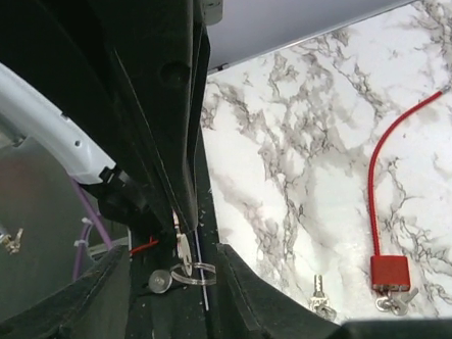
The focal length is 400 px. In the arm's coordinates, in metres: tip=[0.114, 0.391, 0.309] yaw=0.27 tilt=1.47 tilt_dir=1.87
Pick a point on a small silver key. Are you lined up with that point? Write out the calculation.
Small silver key: pixel (318, 302)
Spot straight below the gripper: (172, 253)
Gap right in the picture ~ 0.048 m
Gap up in the picture ~ 0.073 m (measured in the arm's xy plane; from this camera angle, the point appears below the landing spot)
Picture right, in the arm's axes = (cos(yaw), sin(yaw)) = (cos(0.27), sin(0.27)) = (0.964, 0.267)
Picture up, in the arm's axes = (-sin(yaw), cos(yaw)) = (-0.267, 0.964)
Move = gap right * picture right + gap up * picture up = 0.048 * (0.964, 0.267) + 0.073 * (-0.267, 0.964) = (0.027, 0.083) m
Target = tip + move = (0.114, 0.391) + (0.027, 0.083) = (0.141, 0.474) m
Distance to move = sqrt(0.027**2 + 0.083**2) = 0.087 m
Lined up (within 0.02 m)? 0.087 >= 0.02, so no
